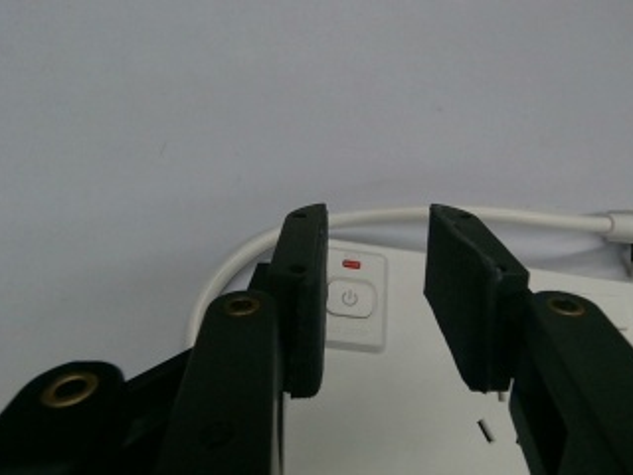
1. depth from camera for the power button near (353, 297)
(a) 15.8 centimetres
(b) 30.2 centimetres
(a) 15.8 centimetres
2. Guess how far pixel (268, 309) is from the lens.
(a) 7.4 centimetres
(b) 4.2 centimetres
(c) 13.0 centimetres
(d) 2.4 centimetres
(a) 7.4 centimetres
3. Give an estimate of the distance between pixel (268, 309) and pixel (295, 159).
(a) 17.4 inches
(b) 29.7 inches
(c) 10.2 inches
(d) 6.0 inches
(d) 6.0 inches
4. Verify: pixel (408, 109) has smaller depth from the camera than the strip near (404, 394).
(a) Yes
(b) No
(b) No
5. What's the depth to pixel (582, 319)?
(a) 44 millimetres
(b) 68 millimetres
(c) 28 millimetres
(b) 68 millimetres
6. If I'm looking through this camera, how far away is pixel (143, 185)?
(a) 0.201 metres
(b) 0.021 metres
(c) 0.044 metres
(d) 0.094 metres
(a) 0.201 metres
